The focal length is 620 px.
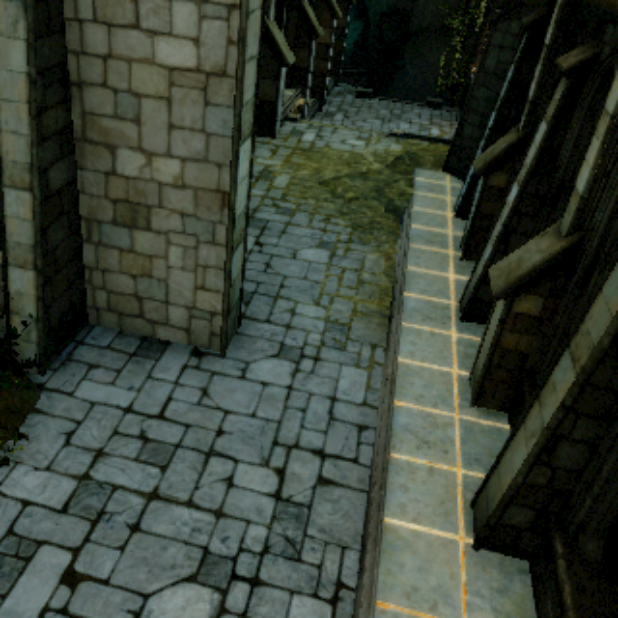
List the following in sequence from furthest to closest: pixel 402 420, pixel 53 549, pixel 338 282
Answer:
pixel 338 282, pixel 402 420, pixel 53 549

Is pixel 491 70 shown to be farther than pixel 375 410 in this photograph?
Yes

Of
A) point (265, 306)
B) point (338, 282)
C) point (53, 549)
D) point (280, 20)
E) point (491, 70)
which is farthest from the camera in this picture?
point (280, 20)

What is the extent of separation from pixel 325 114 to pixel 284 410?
24.7 m

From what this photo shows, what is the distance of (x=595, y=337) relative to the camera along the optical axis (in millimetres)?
6033

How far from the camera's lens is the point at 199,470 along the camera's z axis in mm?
8293

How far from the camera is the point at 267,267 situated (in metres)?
13.2

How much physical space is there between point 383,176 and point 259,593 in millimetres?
13726

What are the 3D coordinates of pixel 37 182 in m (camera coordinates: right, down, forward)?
(-3.72, -1.73, 8.14)

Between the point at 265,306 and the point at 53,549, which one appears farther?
the point at 265,306

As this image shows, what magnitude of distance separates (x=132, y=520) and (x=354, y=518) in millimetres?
2786

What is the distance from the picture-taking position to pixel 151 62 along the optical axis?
8.17 meters

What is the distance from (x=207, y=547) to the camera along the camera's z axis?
7.32 meters

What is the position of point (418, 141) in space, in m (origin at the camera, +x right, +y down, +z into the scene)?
(3.77, -5.90, 22.07)

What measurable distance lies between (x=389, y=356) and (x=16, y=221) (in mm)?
6389

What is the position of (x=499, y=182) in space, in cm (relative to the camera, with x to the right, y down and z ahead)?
(384, -260, 1296)

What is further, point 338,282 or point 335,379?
point 338,282

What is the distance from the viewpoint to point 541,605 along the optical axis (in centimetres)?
692

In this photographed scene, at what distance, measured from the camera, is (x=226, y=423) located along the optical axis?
909cm

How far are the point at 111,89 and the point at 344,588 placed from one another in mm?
7145

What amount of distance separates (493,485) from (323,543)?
7.03 feet

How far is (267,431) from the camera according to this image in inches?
357

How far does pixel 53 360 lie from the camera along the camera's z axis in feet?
31.8
